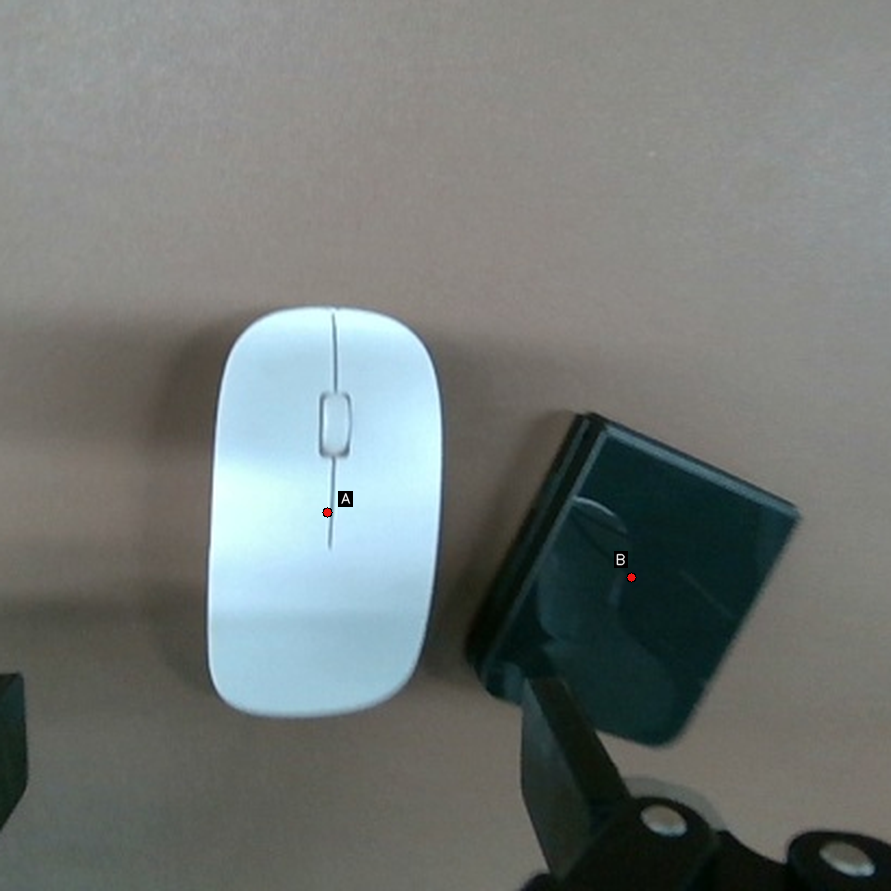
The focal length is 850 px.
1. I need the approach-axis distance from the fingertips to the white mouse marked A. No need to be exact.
5 cm
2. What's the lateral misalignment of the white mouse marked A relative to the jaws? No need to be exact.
1 cm to the right
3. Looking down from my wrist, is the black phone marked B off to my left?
Nope
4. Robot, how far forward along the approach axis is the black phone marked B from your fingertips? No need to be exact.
8 cm
